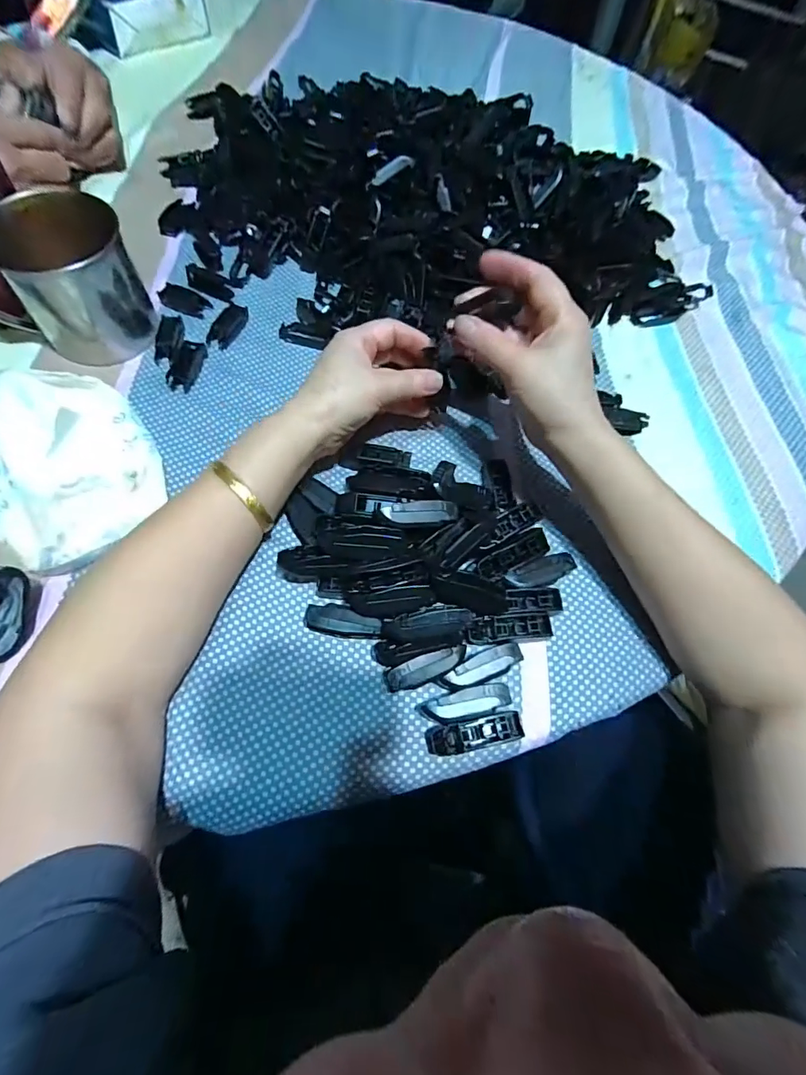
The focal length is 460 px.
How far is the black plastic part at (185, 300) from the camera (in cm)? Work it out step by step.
Endpoints: (163, 287), (212, 308)
Actual span ≈ 4.8 cm
Apparent span = √((212 − 163)² + (308 − 287)²) = 53 px
Distance = focal length × actual span / apparent span = 460 × 4.8 / 53 = 41.7 cm
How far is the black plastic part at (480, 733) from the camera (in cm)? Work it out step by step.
Endpoints: (426, 745), (521, 725)
Actual span ≈ 6.0 cm
Apparent span = √((521 − 426)² + (745 − 725)²) = 97 px
Distance = focal length × actual span / apparent span = 460 × 6.0 / 97 = 28.5 cm
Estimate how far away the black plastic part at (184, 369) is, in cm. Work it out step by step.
Endpoints: (194, 342), (175, 390)
Actual span ≈ 4.4 cm
Apparent span = √((194 − 175)² + (390 − 342)²) = 52 px
Distance = focal length × actual span / apparent span = 460 × 4.4 / 52 = 38.9 cm
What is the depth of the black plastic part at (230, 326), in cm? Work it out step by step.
Endpoints: (241, 305), (209, 345)
Actual span ≈ 4.5 cm
Apparent span = √((241 − 209)² + (345 − 305)²) = 51 px
Distance = focal length × actual span / apparent span = 460 × 4.5 / 51 = 40.6 cm
